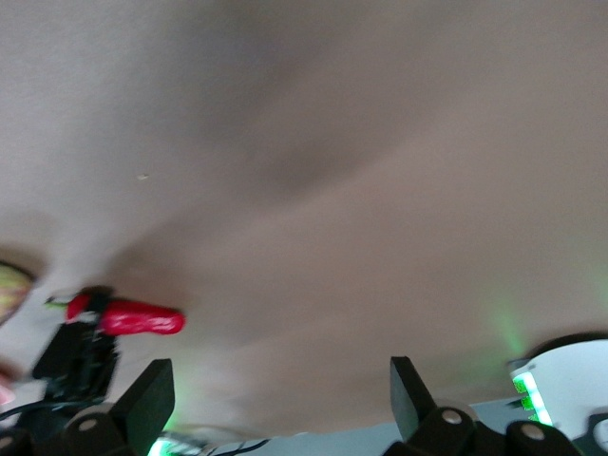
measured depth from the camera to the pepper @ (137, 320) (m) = 0.442
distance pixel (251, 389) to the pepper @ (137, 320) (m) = 0.340
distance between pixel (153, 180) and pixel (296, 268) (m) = 0.169
